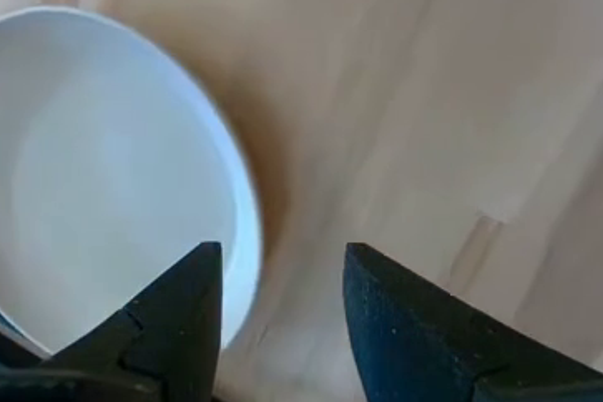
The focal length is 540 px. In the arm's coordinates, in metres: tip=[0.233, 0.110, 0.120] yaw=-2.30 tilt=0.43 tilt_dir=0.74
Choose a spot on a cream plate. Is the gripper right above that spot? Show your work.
Cream plate: at (88, 186)
Where the gripper would land: (397, 132)
Gap right in the image ≈ -0.163 m
Gap up in the image ≈ -0.045 m
Image right, in the arm's axes = (cos(yaw), sin(yaw)) = (cos(-2.30), sin(-2.30)) = (-0.666, -0.746)
Image up, in the arm's axes = (-sin(yaw), cos(yaw)) = (0.746, -0.666)
Move = gap right × image right + gap up × image up = -0.163 × (-0.666, -0.746) + (-0.045) × (0.746, -0.666) = (0.075, 0.152) m
New position = tip + move = (0.233, 0.110) + (0.075, 0.152) = (0.308, 0.262) m
Length of the move = √(0.075² + 0.152²) = 0.169 m
Lined up (within 0.02 m)? 0.169 ≥ 0.02, so no
